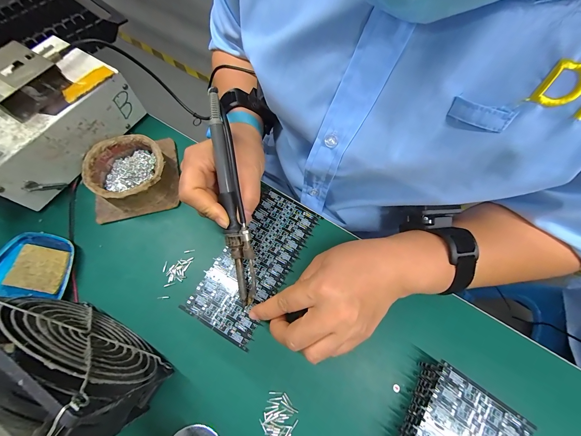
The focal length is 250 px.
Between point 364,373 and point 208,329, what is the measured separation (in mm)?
160

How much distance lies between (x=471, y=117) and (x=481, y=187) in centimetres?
5.8

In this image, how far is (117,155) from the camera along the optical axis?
1.003 feet

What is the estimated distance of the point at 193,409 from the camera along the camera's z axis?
225mm

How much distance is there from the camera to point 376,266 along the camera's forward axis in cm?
21.5

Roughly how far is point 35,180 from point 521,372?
77.8 cm

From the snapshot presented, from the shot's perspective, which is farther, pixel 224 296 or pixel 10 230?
pixel 10 230

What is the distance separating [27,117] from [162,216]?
0.160m

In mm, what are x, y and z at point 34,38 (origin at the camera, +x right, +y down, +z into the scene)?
(-383, -268, 368)

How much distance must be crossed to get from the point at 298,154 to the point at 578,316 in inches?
25.57

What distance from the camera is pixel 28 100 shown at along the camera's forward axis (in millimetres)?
256

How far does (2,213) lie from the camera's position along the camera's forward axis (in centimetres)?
27.8

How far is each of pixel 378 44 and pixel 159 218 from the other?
0.276m

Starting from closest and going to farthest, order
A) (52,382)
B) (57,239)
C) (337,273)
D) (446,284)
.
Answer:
(52,382)
(337,273)
(446,284)
(57,239)

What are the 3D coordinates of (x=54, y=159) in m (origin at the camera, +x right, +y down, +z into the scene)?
(-0.260, -0.064, 0.271)

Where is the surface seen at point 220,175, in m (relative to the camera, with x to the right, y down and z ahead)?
(-0.066, -0.041, 0.233)

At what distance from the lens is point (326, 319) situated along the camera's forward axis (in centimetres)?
20.5

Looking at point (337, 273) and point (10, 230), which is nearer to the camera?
point (337, 273)

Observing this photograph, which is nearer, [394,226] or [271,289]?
[271,289]

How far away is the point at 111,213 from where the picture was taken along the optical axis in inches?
11.37

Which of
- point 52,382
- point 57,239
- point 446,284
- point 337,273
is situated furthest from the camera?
point 57,239

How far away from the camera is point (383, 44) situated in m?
0.172

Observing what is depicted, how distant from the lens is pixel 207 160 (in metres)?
0.229
